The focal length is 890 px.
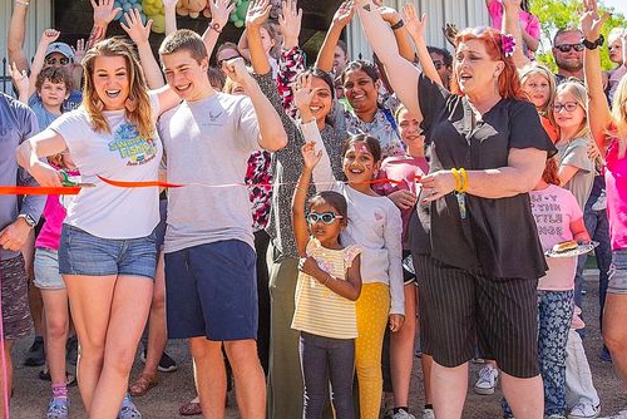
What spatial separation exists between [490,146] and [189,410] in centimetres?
226

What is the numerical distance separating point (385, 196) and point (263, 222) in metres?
0.72

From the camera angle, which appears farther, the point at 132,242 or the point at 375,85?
the point at 375,85

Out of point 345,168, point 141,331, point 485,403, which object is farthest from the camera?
point 485,403

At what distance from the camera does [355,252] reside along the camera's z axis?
404cm

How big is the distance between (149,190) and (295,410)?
1319 millimetres

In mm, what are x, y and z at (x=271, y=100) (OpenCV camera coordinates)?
(-197, -503, 4108)

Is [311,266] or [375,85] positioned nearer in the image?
[311,266]

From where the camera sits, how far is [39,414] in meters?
4.82

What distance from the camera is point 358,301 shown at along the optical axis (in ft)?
13.8

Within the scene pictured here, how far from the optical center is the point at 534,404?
404 cm

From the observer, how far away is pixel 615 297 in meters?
4.60

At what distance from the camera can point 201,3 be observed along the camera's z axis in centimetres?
1148

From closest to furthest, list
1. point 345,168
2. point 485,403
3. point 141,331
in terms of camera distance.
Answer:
1. point 141,331
2. point 345,168
3. point 485,403

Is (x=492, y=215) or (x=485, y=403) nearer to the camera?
(x=492, y=215)

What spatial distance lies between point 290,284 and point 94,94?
1.31 meters

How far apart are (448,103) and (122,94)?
1.44 metres

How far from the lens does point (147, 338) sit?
584 cm

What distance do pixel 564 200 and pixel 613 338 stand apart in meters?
0.71

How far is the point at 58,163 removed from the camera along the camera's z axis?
440cm

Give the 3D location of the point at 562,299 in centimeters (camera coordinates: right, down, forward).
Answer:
(121, 43, 471)

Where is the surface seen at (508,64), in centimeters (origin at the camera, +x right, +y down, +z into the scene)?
(81, -62, 389)

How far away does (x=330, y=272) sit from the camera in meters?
4.04
